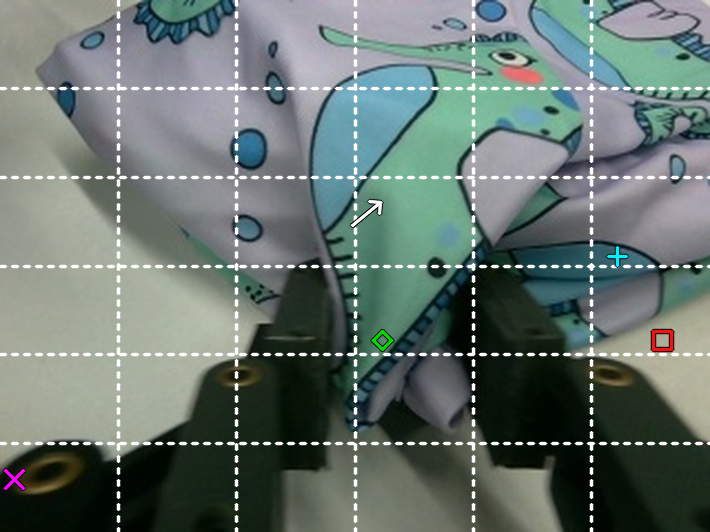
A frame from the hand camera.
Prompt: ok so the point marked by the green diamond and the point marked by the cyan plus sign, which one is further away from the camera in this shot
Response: the point marked by the cyan plus sign

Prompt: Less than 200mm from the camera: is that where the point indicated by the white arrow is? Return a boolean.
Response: true

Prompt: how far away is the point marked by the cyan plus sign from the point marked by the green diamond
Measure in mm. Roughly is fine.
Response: 53mm

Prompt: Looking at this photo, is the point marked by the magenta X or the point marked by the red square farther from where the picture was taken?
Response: the point marked by the red square

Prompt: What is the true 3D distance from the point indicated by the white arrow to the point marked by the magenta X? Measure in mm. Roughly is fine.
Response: 56mm

